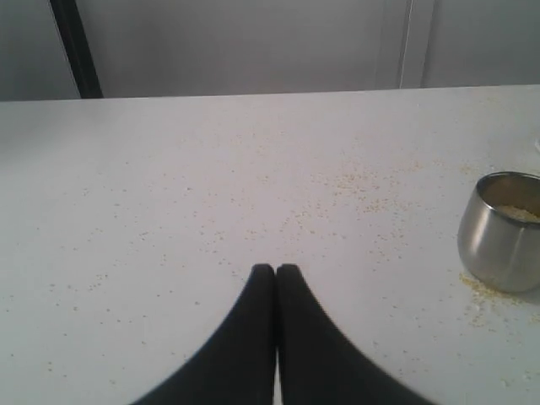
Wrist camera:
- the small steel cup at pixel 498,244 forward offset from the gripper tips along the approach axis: 17.0 centimetres
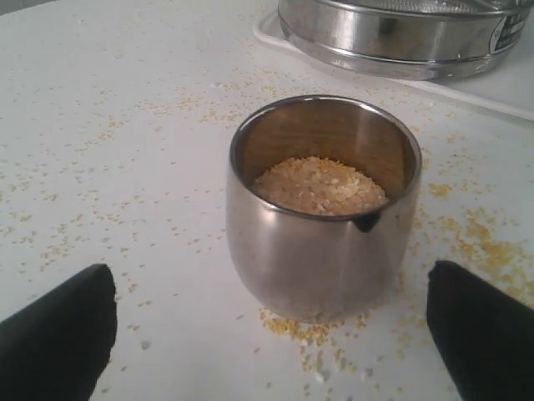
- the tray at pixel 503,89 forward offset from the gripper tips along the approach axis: 20.5 centimetres
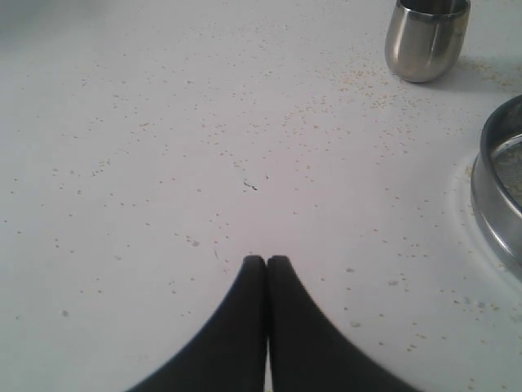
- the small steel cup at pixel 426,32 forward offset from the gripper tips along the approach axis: 30.5 centimetres
